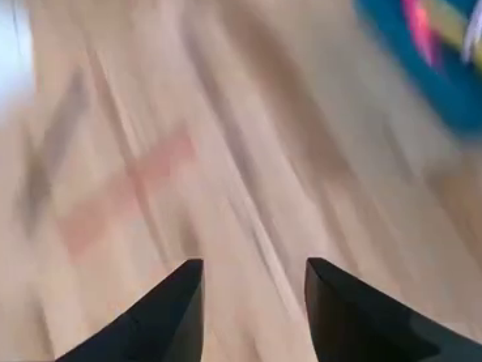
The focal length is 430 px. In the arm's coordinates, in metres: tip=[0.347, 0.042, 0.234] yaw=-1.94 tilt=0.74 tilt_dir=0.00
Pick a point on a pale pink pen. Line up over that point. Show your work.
Pale pink pen: at (418, 15)
Where the gripper would land: (332, 322)
Error right in the image: about 0.095 m
Error up in the image: about 0.257 m
Image right, in the arm's axes = (cos(yaw), sin(yaw)) = (cos(-1.94), sin(-1.94)) = (-0.361, -0.933)
Image up, in the arm's axes = (-sin(yaw), cos(yaw)) = (0.933, -0.361)
Move = error right * image right + error up * image up = 0.095 * (-0.361, -0.933) + 0.257 * (0.933, -0.361) = (0.205, -0.181) m
New position = tip + move = (0.347, 0.042) + (0.205, -0.181) = (0.552, -0.139) m
Length of the move = sqrt(0.205^2 + (-0.181)^2) = 0.273 m
Lined up before moving (within 0.02 m)? 0.273 >= 0.02, so no
